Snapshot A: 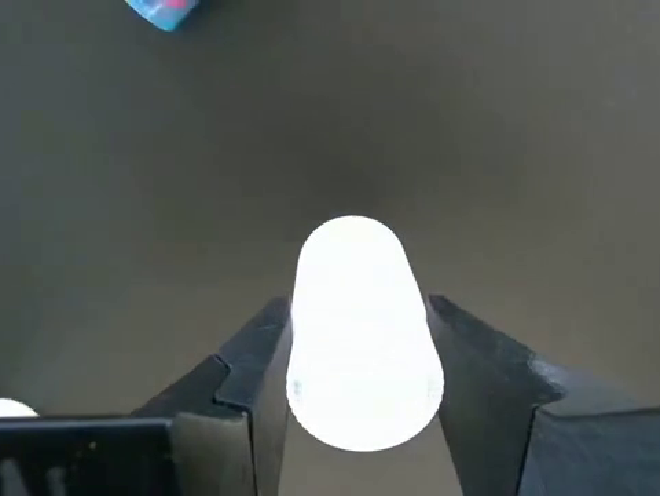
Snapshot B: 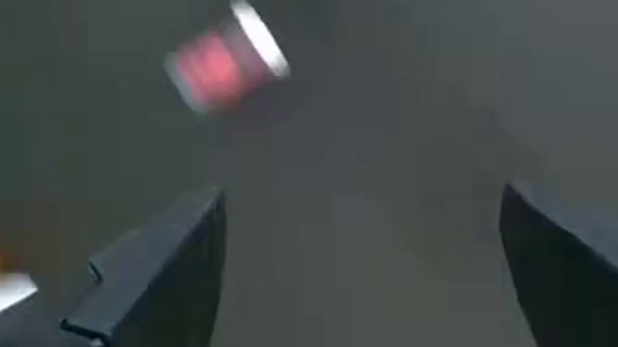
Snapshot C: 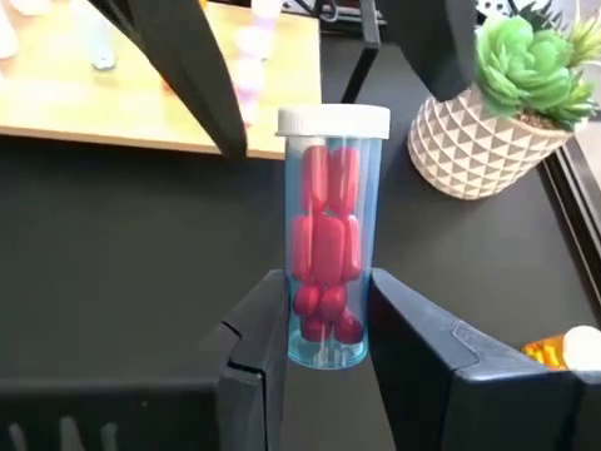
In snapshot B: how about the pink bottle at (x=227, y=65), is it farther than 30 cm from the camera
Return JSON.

{"answer": true}

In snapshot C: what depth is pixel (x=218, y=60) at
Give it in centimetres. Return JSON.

{"answer_cm": 8.2}

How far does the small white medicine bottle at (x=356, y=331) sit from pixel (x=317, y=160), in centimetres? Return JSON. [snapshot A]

{"answer_cm": 7.3}

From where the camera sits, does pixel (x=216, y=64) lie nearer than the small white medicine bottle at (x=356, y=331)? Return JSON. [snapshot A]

{"answer": false}

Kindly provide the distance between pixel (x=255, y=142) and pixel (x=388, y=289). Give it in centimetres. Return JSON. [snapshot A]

{"answer_cm": 7.2}

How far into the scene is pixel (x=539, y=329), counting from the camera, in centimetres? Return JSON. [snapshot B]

{"answer_cm": 9.3}

